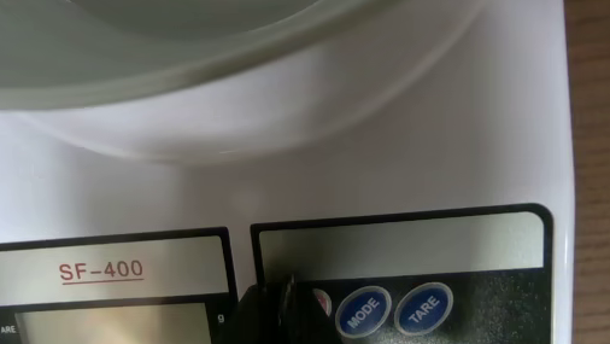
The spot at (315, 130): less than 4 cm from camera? no
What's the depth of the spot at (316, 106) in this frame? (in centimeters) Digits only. 8
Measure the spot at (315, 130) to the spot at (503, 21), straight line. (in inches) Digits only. 2
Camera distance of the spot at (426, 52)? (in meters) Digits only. 0.09
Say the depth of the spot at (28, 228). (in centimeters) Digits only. 9
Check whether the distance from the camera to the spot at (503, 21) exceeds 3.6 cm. yes
